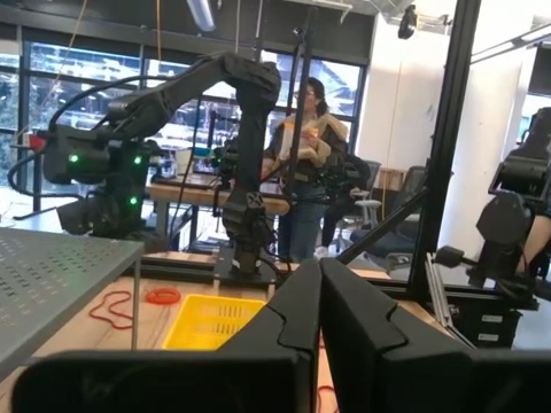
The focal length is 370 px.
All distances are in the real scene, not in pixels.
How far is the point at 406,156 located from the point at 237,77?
392.5 centimetres

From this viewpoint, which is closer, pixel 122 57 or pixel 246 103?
pixel 246 103

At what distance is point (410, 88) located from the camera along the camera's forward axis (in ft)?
13.648

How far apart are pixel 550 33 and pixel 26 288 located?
3.946 meters

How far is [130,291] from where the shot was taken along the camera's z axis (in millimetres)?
655

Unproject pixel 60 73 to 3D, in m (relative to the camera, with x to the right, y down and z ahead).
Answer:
(-2.351, -1.450, 4.130)

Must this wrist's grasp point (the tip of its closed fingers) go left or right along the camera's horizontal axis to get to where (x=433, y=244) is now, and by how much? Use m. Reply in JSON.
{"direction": "right", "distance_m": 0.307}

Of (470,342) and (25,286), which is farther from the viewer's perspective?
(470,342)

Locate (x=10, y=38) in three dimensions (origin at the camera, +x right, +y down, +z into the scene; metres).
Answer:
(-2.839, -1.807, 4.073)

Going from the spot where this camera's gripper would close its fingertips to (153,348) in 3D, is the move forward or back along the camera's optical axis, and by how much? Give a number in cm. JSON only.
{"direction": "forward", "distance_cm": 38.1}

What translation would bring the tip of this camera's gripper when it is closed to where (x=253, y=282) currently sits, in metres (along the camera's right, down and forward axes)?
(-0.057, 0.129, 0.618)

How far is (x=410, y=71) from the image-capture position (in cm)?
414.1

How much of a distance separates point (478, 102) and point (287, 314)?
4.304 meters

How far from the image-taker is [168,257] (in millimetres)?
858

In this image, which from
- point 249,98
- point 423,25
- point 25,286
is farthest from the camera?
point 423,25

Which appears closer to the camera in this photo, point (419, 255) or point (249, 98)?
point (249, 98)

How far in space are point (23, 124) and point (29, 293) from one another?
485.0 centimetres

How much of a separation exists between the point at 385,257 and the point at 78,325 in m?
2.357

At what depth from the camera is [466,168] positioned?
376.3 centimetres

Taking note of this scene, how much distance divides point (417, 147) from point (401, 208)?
3.783m

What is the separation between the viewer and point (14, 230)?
0.409 meters

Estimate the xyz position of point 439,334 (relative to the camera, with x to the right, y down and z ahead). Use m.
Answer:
(0.028, 0.022, 0.062)

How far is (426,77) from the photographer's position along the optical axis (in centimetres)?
413.5

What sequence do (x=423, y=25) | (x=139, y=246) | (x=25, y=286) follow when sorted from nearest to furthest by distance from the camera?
(x=25, y=286), (x=139, y=246), (x=423, y=25)

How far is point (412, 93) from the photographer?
4163mm

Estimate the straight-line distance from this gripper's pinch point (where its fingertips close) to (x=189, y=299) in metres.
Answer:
0.446

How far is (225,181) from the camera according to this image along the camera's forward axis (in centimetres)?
211.2
